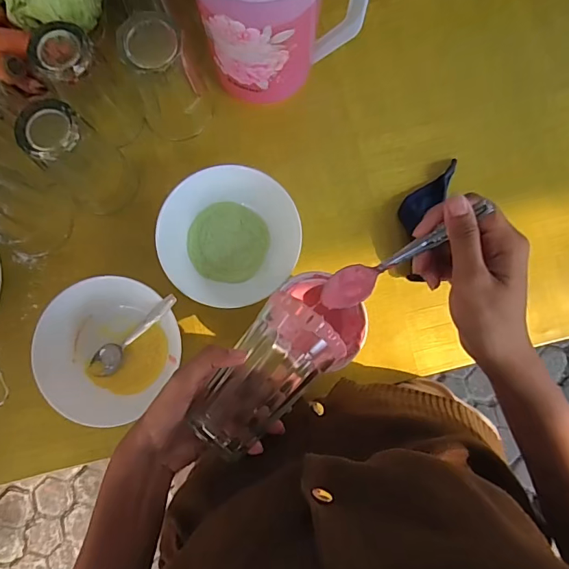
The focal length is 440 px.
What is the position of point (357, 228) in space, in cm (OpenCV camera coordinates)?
(8.3, -6.3, 50.3)

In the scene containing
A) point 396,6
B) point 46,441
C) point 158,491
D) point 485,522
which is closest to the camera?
point 485,522

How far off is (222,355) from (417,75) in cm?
41.6

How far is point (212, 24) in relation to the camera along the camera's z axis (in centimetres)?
40.1

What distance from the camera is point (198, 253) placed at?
0.491 metres

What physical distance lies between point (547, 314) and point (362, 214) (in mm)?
234

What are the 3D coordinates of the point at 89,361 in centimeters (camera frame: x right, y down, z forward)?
(-21.2, 8.4, 48.2)

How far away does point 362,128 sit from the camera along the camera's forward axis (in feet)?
1.711

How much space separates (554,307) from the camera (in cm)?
49.7

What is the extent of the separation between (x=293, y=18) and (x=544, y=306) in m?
0.397

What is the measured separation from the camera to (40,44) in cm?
40.2

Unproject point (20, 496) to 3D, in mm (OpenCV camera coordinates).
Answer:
(-722, 581, 1215)

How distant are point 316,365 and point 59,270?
329mm

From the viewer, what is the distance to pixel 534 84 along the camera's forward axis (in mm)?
532

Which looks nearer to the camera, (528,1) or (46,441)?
(46,441)

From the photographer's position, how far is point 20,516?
1212 mm

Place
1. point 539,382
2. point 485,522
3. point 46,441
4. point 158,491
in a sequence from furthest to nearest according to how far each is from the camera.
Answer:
1. point 46,441
2. point 158,491
3. point 539,382
4. point 485,522

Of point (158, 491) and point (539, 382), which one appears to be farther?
point (158, 491)

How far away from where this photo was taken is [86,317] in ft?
1.583

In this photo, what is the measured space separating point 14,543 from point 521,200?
58.03 inches

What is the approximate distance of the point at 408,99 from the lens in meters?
0.526

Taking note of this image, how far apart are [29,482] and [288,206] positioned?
122.2 cm

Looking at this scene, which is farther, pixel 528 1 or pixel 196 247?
pixel 528 1
